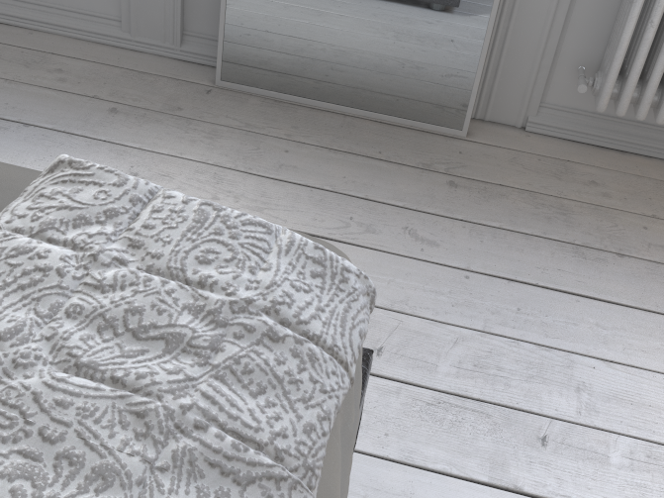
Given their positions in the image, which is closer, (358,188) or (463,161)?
(358,188)

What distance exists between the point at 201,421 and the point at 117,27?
1.91 m

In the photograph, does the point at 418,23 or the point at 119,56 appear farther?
the point at 119,56

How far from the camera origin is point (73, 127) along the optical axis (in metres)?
2.06

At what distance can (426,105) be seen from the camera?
2210 mm

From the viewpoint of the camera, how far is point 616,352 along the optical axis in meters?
1.68

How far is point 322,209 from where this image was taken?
192 cm

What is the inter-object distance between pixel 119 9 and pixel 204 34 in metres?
0.25

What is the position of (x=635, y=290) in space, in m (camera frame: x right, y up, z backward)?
(0.63, -0.09, -1.84)

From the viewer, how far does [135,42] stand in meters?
2.39

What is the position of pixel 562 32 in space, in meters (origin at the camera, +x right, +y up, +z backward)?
(0.57, 0.53, -2.15)

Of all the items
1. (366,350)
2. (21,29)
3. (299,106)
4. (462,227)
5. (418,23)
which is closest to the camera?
(366,350)

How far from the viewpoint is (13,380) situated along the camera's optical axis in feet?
2.27

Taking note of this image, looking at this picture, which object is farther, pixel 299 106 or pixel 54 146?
pixel 299 106

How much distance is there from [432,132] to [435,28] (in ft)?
0.89

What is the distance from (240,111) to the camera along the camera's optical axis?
7.23ft

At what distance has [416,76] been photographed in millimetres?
2173

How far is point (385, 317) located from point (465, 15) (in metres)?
0.81

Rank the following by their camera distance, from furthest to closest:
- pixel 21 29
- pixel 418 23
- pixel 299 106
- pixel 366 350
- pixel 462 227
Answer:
pixel 21 29, pixel 299 106, pixel 418 23, pixel 462 227, pixel 366 350

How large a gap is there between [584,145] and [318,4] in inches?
30.6

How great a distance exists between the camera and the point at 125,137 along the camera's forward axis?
2051mm

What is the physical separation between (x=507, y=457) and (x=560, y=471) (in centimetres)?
9

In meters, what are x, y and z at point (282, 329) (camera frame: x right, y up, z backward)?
(-0.05, -0.07, -0.81)
